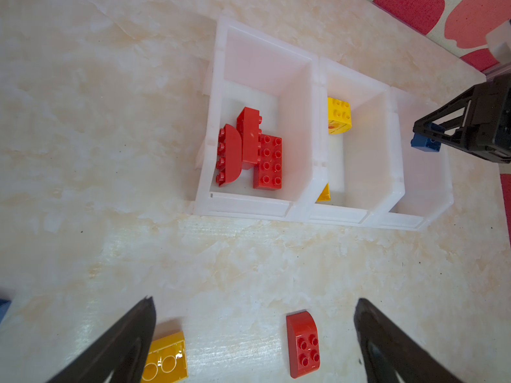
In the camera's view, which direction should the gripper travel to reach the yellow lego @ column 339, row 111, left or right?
right
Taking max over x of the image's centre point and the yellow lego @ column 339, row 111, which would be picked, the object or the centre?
the object
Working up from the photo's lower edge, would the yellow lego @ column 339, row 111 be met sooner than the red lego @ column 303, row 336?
no
